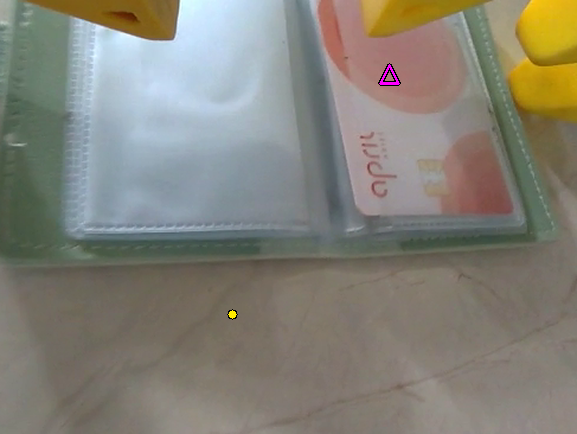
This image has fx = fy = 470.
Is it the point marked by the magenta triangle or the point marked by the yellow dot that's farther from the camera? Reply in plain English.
The point marked by the magenta triangle sits farther back.
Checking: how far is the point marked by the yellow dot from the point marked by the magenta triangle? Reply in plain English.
9 cm
